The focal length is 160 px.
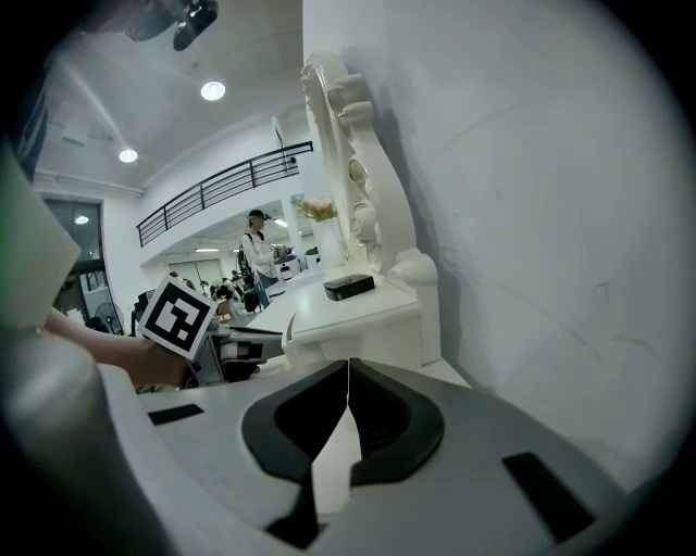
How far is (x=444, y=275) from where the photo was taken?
18.5cm

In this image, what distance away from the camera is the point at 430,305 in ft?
0.524

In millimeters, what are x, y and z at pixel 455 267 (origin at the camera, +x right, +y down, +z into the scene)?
(117, -12, 162)

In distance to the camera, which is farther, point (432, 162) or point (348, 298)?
point (348, 298)

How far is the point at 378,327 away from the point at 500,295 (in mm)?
114

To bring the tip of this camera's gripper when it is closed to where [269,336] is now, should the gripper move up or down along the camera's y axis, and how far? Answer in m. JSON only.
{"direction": "down", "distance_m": 0.024}

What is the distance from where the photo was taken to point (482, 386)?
0.429 ft

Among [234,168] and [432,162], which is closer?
[432,162]

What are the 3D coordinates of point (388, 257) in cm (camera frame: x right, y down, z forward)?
(4.8, -2.5, 19.3)

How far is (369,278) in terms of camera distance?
0.230 metres

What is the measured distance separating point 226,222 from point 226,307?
2.058m

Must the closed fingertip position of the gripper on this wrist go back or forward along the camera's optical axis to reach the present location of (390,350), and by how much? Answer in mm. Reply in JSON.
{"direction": "forward", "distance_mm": 60}

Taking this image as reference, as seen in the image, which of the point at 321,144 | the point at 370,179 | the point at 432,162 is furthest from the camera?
the point at 321,144

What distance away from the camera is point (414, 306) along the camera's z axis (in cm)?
15.6

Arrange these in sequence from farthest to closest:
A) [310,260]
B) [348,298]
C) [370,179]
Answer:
1. [310,260]
2. [348,298]
3. [370,179]

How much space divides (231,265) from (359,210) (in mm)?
5119

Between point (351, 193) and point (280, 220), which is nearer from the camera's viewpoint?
point (351, 193)

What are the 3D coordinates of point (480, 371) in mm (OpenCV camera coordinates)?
(144, 102, 137)

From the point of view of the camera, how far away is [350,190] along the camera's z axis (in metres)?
0.277

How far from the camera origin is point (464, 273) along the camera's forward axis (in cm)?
14.9

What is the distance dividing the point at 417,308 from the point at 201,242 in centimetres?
562.0

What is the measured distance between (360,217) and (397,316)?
154 millimetres

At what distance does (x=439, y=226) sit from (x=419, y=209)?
47 mm

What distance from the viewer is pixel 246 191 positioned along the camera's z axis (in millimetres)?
3210

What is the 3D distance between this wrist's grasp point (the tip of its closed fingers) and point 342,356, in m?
0.065

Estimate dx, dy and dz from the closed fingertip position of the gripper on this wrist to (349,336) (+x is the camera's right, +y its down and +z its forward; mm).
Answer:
(8, 3, 49)

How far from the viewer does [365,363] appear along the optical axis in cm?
9.5
